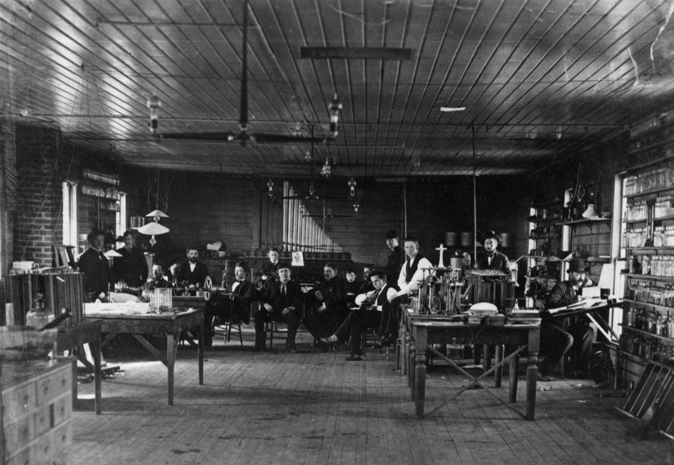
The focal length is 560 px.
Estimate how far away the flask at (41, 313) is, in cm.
380.3
